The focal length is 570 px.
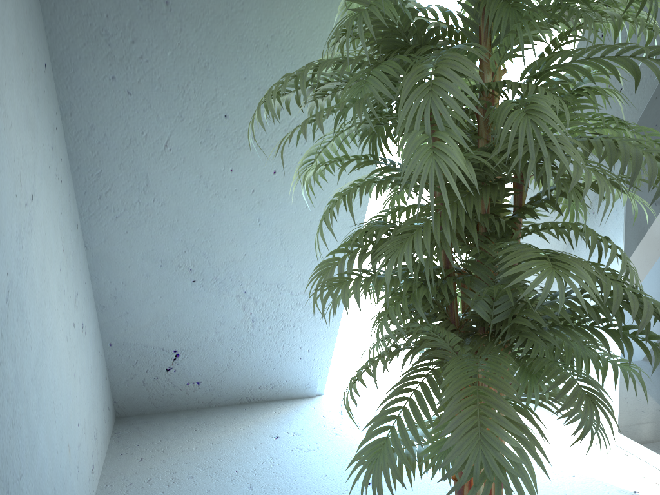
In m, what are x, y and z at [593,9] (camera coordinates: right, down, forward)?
(0.59, -0.53, 1.29)

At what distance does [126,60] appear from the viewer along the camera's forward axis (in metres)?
1.77

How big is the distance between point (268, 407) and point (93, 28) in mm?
2102

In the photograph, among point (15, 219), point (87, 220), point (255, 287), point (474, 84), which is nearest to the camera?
point (15, 219)

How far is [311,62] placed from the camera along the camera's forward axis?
1.32 m

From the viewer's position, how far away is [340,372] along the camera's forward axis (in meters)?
3.54

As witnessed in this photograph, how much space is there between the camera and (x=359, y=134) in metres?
1.57

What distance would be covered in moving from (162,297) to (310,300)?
2.21 ft

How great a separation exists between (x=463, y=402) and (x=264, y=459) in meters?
1.69

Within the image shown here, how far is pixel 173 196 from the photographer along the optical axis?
2.14m

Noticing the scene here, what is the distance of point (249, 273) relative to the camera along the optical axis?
249 cm

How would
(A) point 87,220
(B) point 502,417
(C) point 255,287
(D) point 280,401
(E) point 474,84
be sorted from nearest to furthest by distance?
(B) point 502,417
(E) point 474,84
(A) point 87,220
(C) point 255,287
(D) point 280,401

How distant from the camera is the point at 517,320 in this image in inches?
46.2

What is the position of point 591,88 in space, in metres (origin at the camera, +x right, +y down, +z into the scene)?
(0.60, -0.37, 1.32)

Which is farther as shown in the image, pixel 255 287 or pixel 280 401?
pixel 280 401

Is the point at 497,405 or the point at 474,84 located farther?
the point at 474,84

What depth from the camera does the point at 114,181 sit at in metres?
2.04

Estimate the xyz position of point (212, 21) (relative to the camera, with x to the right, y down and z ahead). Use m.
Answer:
(-0.36, -0.69, 1.74)

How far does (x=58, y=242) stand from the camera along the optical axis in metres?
1.73

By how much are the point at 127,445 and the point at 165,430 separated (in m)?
0.21

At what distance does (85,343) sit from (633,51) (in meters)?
2.33

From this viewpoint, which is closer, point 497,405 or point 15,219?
point 497,405

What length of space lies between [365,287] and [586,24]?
2.24ft
